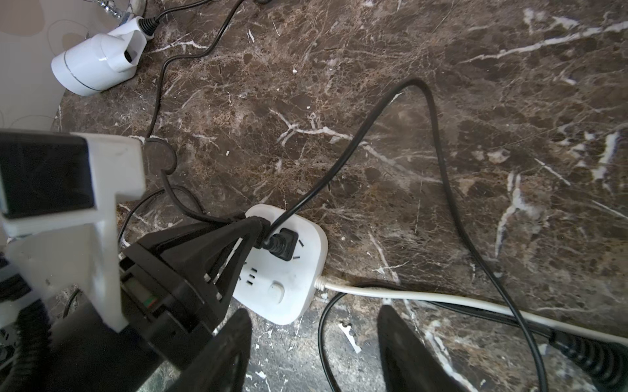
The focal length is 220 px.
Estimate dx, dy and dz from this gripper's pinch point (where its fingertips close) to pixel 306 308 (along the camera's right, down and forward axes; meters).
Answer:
(-0.006, 0.055, 0.124)

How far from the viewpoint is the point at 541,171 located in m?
0.187

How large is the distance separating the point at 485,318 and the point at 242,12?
0.468 m

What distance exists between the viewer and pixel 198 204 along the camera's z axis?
304mm

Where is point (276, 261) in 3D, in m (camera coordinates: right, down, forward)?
(-0.036, 0.062, 0.218)

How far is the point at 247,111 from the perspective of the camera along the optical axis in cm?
30.5

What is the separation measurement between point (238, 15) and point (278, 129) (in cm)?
20.9

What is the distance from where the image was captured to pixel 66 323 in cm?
11.7

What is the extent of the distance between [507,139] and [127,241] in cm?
49.7

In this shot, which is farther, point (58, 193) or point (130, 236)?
point (130, 236)

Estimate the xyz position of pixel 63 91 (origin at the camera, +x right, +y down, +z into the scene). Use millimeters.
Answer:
(-601, -233, 528)

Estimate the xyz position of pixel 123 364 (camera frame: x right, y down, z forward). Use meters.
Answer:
(-0.099, 0.083, 0.115)

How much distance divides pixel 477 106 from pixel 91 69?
565 millimetres

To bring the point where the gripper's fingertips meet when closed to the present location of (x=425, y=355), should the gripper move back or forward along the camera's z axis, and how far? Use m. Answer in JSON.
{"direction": "back", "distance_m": 0.028}

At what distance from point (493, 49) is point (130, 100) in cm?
54.4

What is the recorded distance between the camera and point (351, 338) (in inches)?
8.37

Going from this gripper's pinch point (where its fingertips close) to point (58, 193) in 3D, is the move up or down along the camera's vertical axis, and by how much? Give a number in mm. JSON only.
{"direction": "up", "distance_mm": 51}

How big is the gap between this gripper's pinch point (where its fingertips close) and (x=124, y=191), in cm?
10.8

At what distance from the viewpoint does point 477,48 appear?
22.2 cm

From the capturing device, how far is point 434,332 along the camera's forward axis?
192mm

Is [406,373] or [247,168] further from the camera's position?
[247,168]

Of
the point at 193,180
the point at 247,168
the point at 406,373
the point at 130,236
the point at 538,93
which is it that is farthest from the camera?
the point at 130,236

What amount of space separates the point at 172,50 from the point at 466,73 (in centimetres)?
45.0

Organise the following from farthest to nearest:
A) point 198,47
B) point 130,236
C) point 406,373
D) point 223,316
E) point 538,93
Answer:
point 198,47 → point 130,236 → point 538,93 → point 223,316 → point 406,373

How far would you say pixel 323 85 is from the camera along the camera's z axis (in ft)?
0.895

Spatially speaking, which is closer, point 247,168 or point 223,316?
point 223,316

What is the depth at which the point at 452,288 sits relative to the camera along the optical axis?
0.193m
